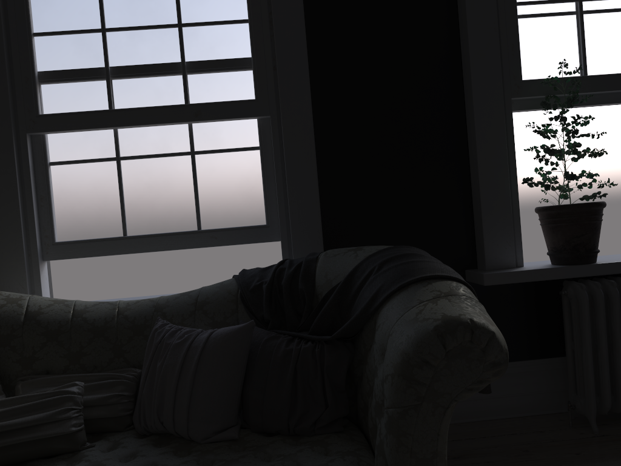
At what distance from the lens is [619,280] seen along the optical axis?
9.83 ft

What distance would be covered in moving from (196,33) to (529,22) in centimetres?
194

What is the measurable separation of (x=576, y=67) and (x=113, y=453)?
9.70 feet

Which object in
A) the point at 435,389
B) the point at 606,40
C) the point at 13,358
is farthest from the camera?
the point at 606,40

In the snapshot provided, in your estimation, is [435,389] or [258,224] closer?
[435,389]

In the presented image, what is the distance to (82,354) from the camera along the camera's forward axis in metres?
2.45

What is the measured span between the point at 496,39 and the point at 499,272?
1.35 meters

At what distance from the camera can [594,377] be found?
292 centimetres

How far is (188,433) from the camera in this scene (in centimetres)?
206

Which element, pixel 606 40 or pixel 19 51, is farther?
pixel 606 40

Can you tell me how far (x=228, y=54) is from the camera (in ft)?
10.1

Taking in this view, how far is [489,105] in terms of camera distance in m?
3.10

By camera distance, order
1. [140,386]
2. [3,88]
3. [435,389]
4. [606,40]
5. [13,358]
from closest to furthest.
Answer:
[435,389] < [140,386] < [13,358] < [3,88] < [606,40]

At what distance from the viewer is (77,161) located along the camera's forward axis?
10.1 ft

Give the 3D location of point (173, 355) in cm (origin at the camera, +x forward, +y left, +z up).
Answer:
(219, 56, -46)

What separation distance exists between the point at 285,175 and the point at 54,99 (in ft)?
4.50

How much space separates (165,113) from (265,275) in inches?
46.3

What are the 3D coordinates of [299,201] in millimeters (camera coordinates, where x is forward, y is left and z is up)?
(3060, 60, 239)

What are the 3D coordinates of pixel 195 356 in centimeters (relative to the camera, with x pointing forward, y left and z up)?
(215, 46, -45)

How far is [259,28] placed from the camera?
10.0ft

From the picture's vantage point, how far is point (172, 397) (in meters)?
2.10

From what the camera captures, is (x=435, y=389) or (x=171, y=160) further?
(x=171, y=160)

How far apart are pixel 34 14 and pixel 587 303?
3445 mm
